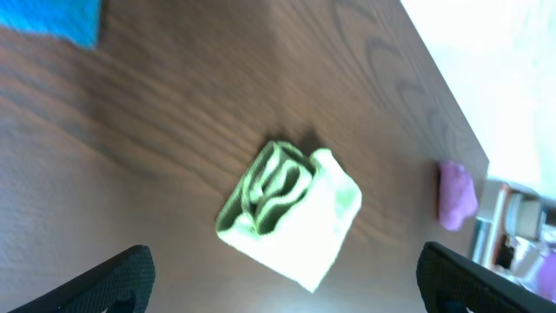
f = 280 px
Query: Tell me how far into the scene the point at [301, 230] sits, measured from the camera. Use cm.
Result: roughly 25.8cm
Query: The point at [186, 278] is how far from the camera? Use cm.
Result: roughly 24.5cm
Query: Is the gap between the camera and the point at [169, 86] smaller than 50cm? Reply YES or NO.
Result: YES
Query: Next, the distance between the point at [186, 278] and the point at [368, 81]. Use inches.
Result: roughly 12.9in
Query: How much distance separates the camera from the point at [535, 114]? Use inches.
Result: roughly 25.0in
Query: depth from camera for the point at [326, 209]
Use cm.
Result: roughly 27.2cm
